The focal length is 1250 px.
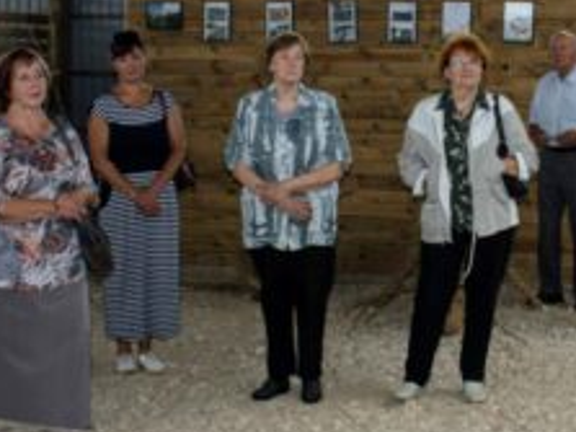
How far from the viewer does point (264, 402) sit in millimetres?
5724

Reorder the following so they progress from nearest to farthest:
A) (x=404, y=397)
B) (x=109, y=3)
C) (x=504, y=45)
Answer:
1. (x=404, y=397)
2. (x=504, y=45)
3. (x=109, y=3)

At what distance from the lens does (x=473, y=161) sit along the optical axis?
16.9ft

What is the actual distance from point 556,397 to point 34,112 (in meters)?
2.81

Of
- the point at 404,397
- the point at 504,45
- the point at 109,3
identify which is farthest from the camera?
the point at 109,3

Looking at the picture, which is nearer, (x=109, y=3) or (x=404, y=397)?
(x=404, y=397)

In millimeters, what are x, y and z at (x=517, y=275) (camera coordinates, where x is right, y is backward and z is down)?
(1535, -8291, 400)

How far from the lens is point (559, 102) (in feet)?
25.6

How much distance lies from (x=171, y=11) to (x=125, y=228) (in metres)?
3.96

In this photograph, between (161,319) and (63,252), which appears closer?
(63,252)

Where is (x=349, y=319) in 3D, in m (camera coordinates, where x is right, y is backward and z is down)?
(0.38, -7.66, 0.63)

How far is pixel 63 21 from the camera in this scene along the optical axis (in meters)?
14.6

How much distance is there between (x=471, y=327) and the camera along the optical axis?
545 cm

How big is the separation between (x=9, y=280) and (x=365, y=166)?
5.16 meters

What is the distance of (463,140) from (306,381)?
1339 mm

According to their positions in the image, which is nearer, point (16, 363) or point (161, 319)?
point (16, 363)

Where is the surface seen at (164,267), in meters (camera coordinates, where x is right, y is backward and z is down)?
(-0.57, -6.05, 0.24)

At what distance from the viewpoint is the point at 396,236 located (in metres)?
9.00

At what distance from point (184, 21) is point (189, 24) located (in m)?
0.04

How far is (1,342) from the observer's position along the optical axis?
419cm

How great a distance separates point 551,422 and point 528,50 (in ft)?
13.3

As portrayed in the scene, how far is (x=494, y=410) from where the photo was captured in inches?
217

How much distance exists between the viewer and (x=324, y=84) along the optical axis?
9.26 meters
